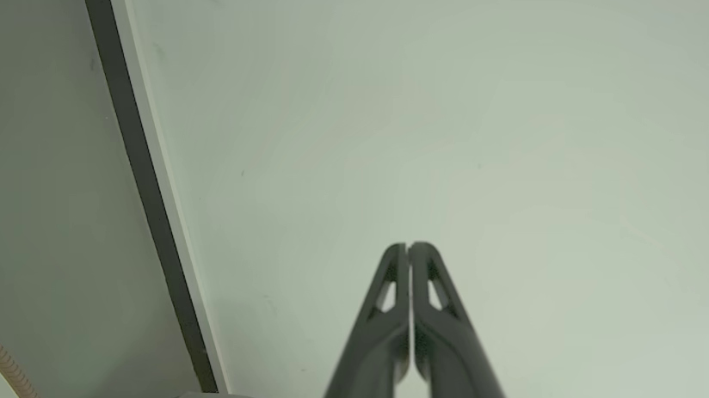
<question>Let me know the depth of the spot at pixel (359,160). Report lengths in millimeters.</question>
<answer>around 733 mm</answer>
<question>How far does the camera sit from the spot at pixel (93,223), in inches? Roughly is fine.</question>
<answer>around 27 in</answer>
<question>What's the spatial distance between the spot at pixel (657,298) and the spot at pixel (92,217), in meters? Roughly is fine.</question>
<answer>around 1.03 m</answer>
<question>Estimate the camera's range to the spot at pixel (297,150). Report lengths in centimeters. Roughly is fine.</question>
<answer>around 74 cm</answer>
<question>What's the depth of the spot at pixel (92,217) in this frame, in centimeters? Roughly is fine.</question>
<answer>around 69 cm</answer>
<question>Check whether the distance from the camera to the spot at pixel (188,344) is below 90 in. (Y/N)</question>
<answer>Y</answer>
